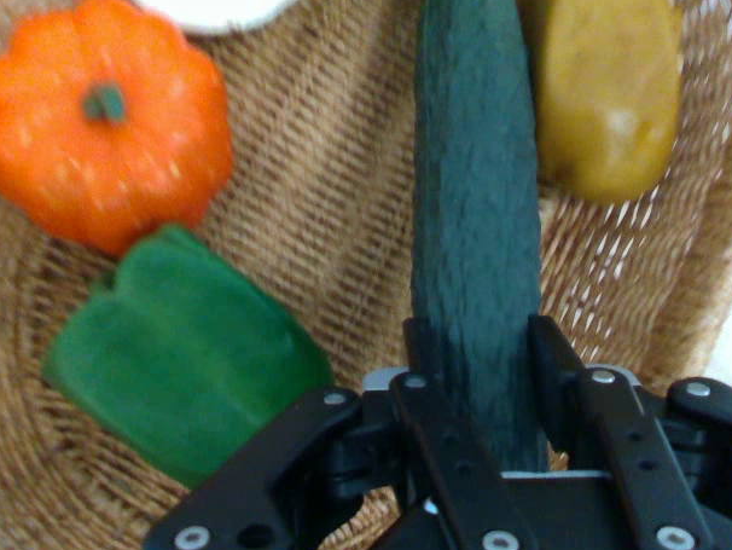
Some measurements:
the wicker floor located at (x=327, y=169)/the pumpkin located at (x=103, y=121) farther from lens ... The wicker floor
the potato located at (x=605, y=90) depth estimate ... 245 mm
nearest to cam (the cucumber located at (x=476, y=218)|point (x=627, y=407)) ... Point (x=627, y=407)
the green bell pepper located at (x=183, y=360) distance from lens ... 213 mm
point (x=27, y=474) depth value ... 259 mm
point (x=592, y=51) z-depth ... 244 mm
